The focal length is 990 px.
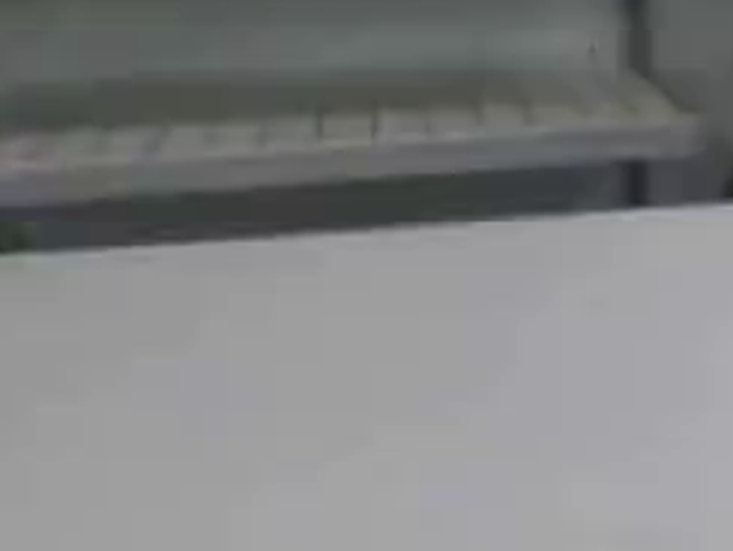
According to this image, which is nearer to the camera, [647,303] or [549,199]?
[647,303]

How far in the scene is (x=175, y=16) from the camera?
1.383 metres

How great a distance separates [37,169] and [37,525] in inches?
30.11

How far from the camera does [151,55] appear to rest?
1399 millimetres

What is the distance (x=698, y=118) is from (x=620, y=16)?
35.9 centimetres

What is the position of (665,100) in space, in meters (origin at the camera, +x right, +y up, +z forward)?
(0.360, 0.212, 1.162)

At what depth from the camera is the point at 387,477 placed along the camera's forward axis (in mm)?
366

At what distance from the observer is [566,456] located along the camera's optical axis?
1.195 ft

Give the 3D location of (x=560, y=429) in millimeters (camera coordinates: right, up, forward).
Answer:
(77, -61, 383)

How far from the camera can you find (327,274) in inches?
22.27

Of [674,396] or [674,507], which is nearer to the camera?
[674,507]

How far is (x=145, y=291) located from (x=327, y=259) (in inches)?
3.92

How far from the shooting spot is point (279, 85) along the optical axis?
1.340 m

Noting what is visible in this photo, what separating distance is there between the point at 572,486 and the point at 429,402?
87mm

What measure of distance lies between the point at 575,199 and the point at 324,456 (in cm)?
111.1

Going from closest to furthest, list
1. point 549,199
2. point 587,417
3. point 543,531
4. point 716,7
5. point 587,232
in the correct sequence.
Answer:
point 543,531 → point 587,417 → point 587,232 → point 716,7 → point 549,199

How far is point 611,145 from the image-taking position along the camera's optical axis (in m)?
1.056

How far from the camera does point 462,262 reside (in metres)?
0.562

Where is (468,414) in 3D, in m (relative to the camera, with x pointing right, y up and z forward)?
(0.042, -0.057, 0.402)

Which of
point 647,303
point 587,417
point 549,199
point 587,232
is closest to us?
point 587,417

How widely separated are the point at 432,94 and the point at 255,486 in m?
0.943

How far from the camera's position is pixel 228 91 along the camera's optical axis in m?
1.325
